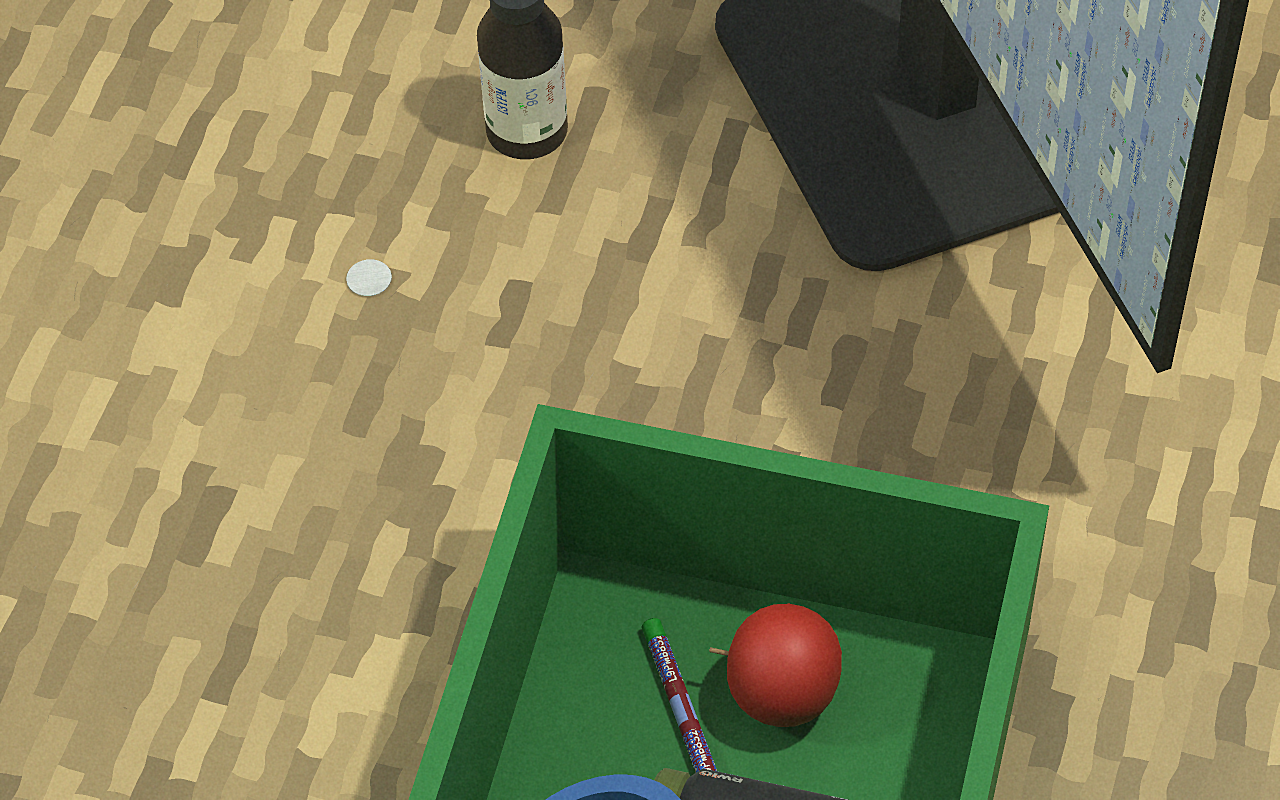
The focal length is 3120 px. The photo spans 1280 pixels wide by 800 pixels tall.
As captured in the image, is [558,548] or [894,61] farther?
[894,61]

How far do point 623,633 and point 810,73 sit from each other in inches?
15.29

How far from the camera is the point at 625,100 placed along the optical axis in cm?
183.2

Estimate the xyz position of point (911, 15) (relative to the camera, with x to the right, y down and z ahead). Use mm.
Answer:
(156, -221, 1788)

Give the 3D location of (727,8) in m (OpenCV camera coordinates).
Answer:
(0.052, -0.233, 1.857)

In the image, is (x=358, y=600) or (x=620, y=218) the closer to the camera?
(x=358, y=600)

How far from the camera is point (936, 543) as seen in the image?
61.30 inches

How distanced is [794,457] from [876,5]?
41.3 cm

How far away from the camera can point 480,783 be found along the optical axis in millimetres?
1546

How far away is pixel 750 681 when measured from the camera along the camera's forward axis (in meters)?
1.553

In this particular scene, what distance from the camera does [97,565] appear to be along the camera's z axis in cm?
165.8

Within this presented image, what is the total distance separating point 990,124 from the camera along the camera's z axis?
1.803 metres

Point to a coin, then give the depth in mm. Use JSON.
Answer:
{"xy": [369, 278], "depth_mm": 1759}

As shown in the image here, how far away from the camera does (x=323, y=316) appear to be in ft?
5.734

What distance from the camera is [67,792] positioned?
158.3cm

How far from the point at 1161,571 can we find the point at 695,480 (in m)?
0.264

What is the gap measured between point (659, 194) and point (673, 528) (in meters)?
0.260

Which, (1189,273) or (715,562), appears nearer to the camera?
(1189,273)
